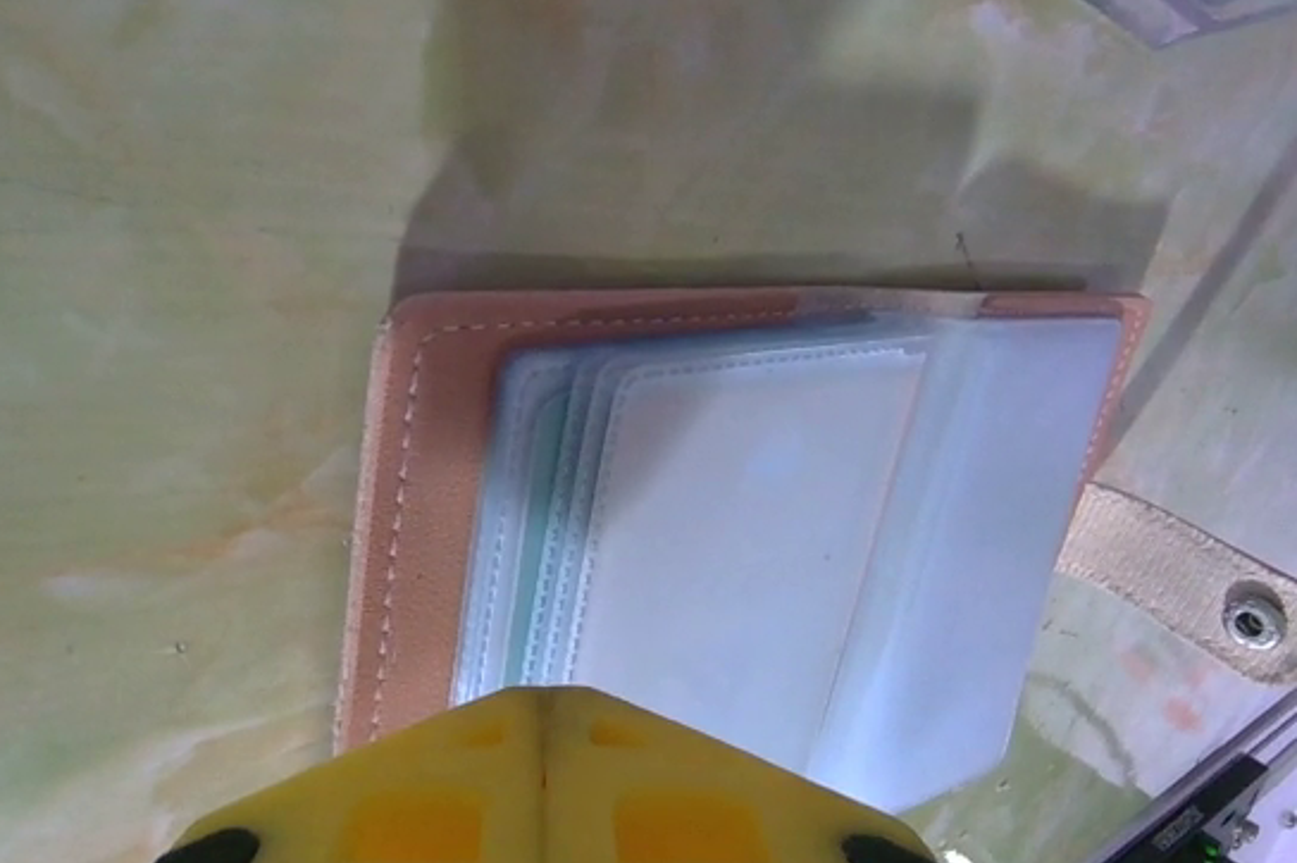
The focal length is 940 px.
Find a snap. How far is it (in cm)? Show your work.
Location: (1178, 573)
Endpoints: (1168, 628), (1215, 539)
Span in the image = sqrt((1215 - 1168)^2 + (628 - 539)^2) = 101 px
True span: about 2.0 cm
Distance from the camera = focal length * true span / span in the image = 940 * 2.0 / 101 = 18.6 cm
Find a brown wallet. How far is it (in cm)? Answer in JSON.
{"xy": [404, 506], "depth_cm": 9.3}
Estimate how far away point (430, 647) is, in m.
0.10
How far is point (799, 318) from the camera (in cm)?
11.9
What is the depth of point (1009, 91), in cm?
13.7
